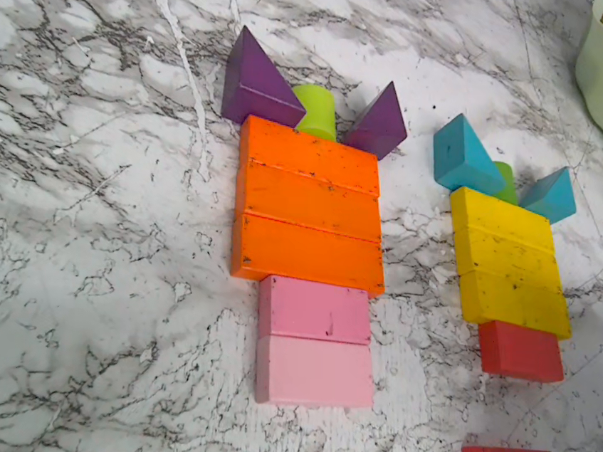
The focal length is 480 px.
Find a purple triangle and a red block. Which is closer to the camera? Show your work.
Purple triangle: pixel (258, 92), depth ≈ 25.8 cm
Red block: pixel (519, 351), depth ≈ 30.5 cm
Compare the depths: 25.8 < 30.5
Closer: purple triangle
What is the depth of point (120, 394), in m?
0.205
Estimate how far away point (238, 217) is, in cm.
24.8
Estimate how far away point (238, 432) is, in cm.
22.2
